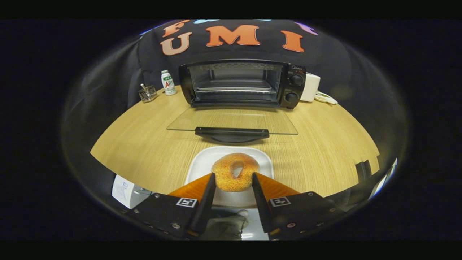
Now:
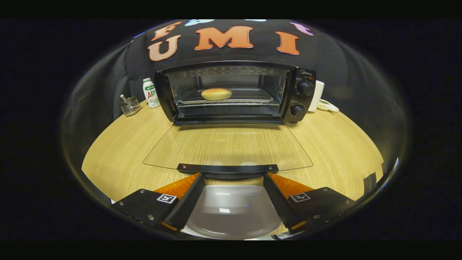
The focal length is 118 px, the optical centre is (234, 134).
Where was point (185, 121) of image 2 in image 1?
[201, 103]
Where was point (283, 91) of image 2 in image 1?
[279, 82]
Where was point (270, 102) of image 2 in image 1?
[269, 90]
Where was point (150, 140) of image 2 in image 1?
[170, 118]
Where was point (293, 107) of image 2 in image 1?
[287, 94]
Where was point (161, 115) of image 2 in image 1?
[178, 100]
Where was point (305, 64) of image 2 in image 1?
[309, 61]
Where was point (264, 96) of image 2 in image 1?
[265, 86]
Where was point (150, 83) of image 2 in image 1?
[167, 75]
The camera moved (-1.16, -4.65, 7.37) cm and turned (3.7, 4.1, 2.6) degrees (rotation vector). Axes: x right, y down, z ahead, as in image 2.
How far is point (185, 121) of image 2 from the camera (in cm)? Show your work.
Match in image 1: (201, 103)
Lens distortion: too large to triangulate
Depth ≈ 27.7 cm
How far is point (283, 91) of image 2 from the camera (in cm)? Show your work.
Match in image 1: (279, 82)
Lens distortion: too large to triangulate
Depth ≈ 23.5 cm
